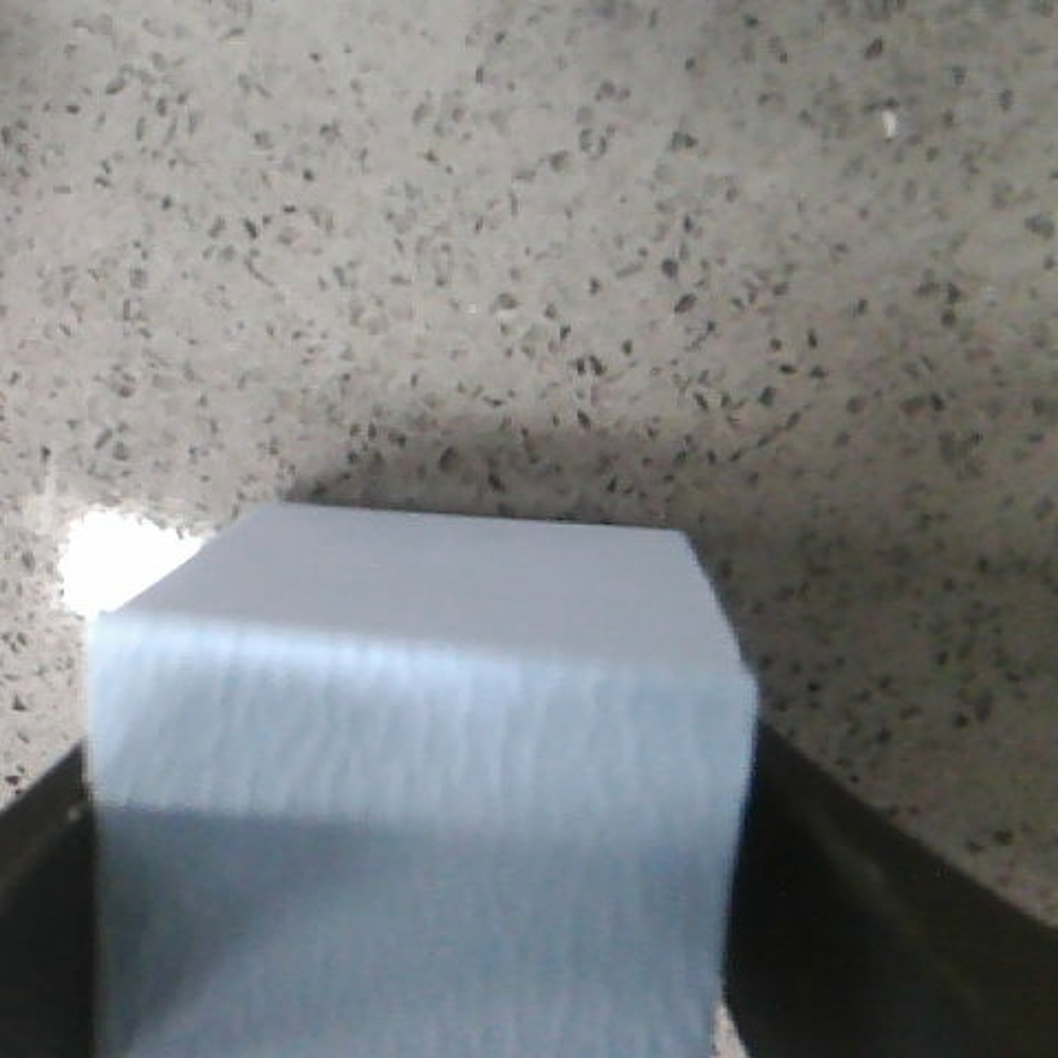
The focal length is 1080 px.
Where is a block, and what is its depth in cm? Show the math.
Location: (413, 752)
Edge pixels: (89, 781), (750, 781)
Size in the image = 750 - 89 = 661 px
Physical size ~ 5.8 cm
Distance from the camera = focal length * physical size / size in the image = 1080 * 5.8 / 661 = 9.5 cm
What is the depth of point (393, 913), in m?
0.100
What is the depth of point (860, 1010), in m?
0.079
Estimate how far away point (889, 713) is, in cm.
15.1
